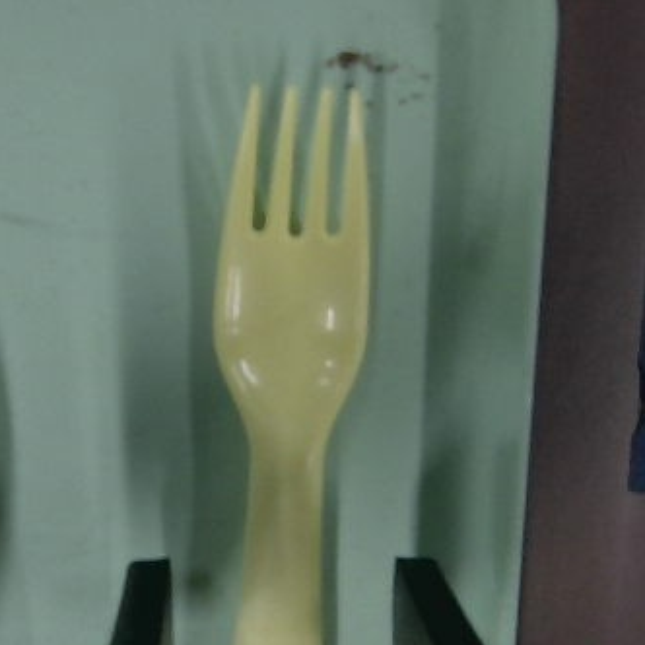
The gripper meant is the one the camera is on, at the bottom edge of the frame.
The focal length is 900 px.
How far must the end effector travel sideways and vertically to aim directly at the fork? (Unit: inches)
Move 0.0 in right and 2.4 in up to align with the fork.

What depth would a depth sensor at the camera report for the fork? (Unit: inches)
It's about 5.9 in away.

